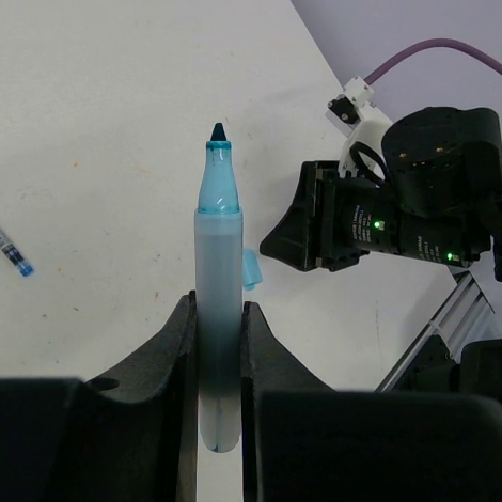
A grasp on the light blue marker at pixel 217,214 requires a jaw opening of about 1.4 centimetres.
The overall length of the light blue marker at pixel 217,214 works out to 10.4 centimetres.
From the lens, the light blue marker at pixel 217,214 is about 11.6 centimetres away.
